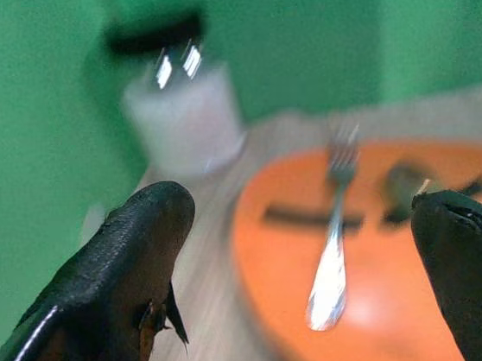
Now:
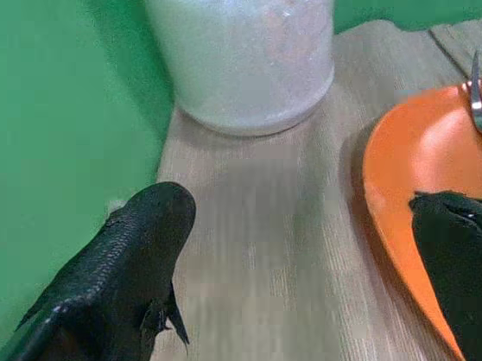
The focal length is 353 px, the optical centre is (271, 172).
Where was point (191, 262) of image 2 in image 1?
hidden
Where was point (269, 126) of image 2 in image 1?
[193, 171]
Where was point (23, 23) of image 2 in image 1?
[57, 116]
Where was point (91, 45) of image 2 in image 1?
[92, 124]
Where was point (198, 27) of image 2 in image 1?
[145, 115]
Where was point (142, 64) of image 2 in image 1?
[125, 134]
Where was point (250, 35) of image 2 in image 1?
[172, 119]
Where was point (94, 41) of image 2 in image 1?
[94, 122]
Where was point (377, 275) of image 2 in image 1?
[219, 249]
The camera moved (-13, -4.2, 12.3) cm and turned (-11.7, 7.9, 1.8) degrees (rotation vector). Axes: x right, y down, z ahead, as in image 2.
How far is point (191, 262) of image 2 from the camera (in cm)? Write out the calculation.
Same point in image 1: hidden, so can't triangulate
Depth ≈ 18.2 cm
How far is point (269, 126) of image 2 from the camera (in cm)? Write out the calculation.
Same point in image 1: (193, 171)
Lens distortion: small
Corrected for the turn = (193, 171) rotated by (11.7, -7.9, -1.8) degrees = (136, 100)
Disparity in x = 136 - 269 = -133 px
Pixels from centre = 136 - 271 = -135 px
Depth = (focal length * move right - pixels from centre * move ahead) / disparity = (353 * (-13) - (-135) * 12.3) / (-133) = (-4589 - (-1660.5)) / (-133) = -2928.5 / (-133) = 22.0 cm
